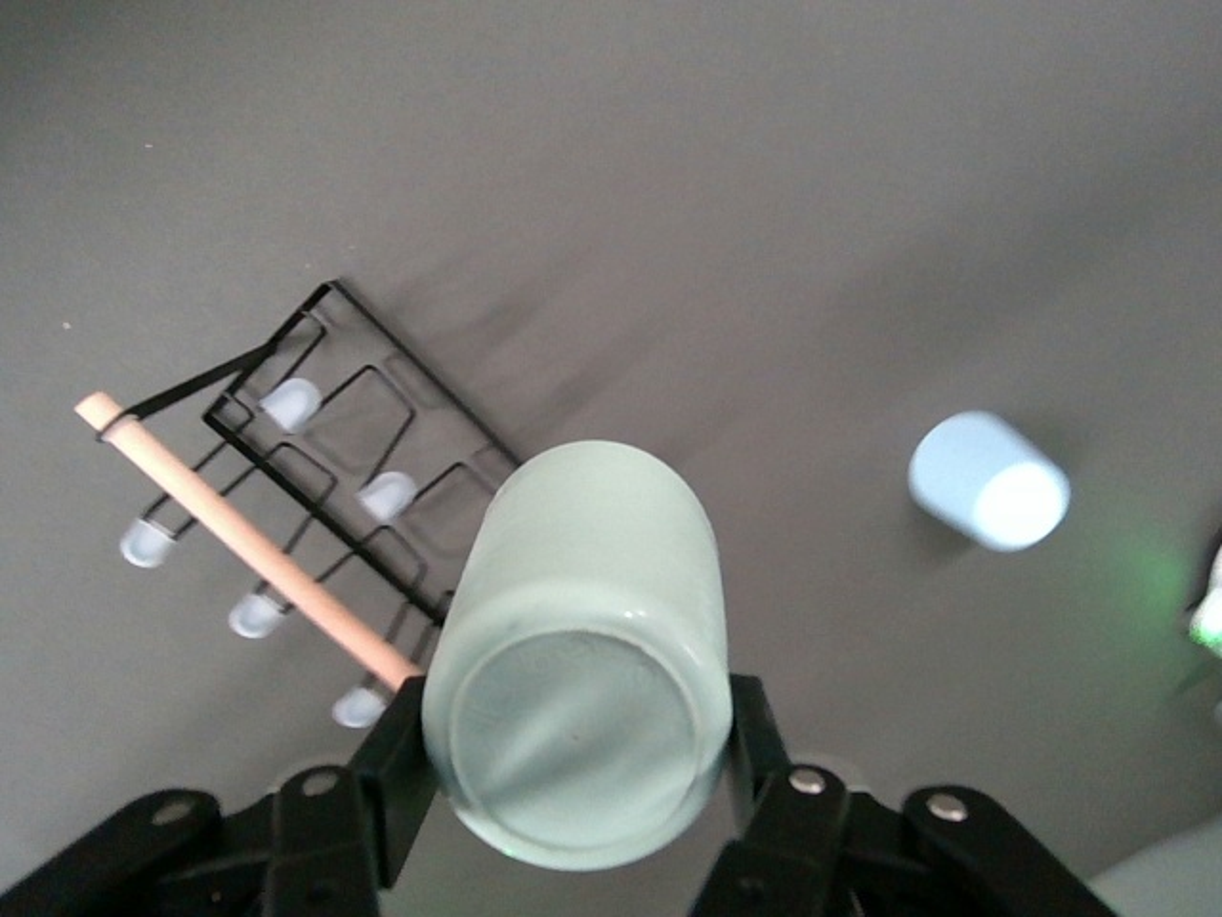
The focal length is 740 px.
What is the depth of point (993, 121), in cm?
46.2
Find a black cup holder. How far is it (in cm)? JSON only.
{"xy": [316, 507], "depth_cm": 51.5}
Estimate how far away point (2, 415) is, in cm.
48.7
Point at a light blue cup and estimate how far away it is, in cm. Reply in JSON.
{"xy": [990, 484], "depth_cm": 45.2}
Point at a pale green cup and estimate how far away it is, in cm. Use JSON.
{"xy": [581, 648], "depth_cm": 12.5}
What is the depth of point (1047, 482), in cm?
45.0
